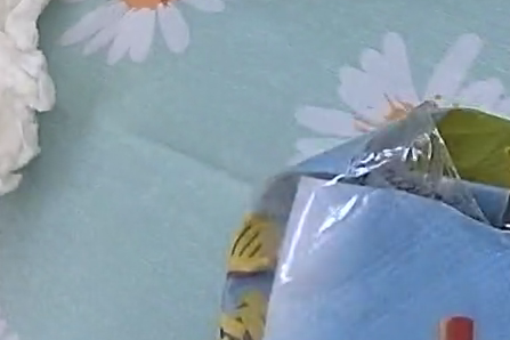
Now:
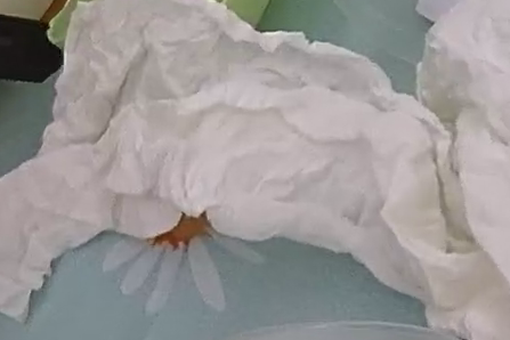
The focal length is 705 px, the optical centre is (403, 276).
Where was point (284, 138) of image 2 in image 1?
out of view
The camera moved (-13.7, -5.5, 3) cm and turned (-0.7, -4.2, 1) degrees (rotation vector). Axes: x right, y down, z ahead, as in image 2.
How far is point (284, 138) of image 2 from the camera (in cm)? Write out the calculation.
Match in image 1: out of view, so can't triangulate
Depth ~ 14.2 cm
